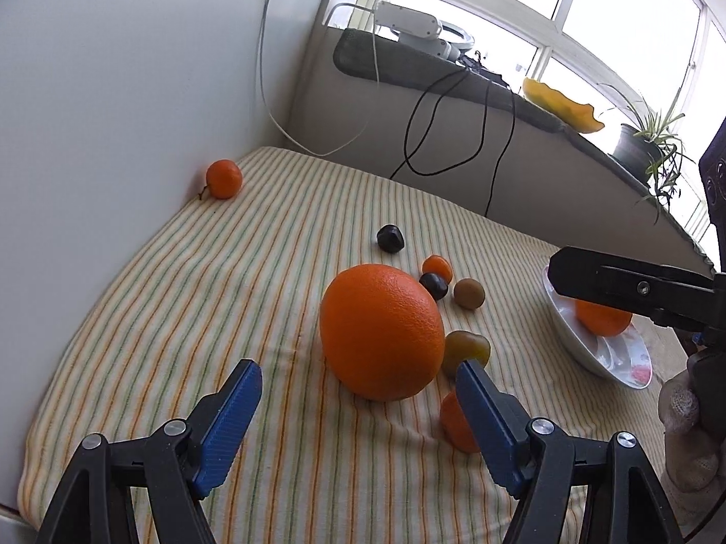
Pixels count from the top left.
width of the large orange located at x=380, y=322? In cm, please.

6.1 centimeters

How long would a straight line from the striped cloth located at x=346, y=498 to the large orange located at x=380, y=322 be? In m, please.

0.086 meters

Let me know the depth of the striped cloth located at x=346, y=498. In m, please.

0.121 meters

